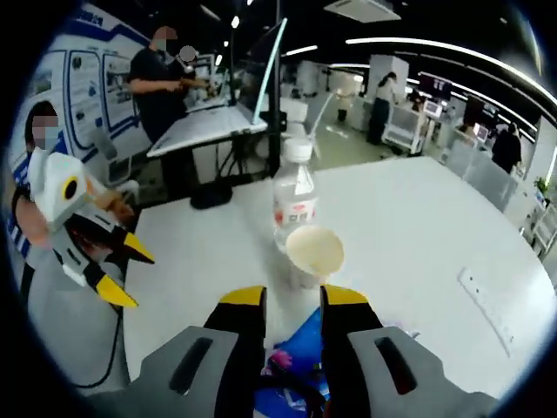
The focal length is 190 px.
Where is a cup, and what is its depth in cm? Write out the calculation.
Position in the image: (313, 252)
Edge pixels: (287, 256), (344, 256)
Size in pixels = 344 − 287 = 57 px
Real size ≈ 6.3 cm
Depth = focal length × real size ÷ size in pixels = 190 × 6.3 ÷ 57 = 21.0 cm
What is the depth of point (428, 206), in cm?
39.8
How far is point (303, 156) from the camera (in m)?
0.199
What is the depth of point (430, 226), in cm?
33.7
